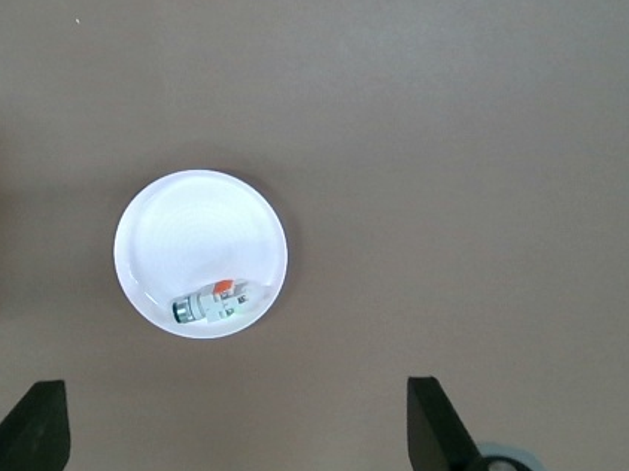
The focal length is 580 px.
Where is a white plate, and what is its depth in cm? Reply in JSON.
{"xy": [198, 228], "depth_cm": 62.1}
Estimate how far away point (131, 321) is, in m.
0.643
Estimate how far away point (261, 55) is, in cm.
59.9
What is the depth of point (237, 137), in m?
0.611
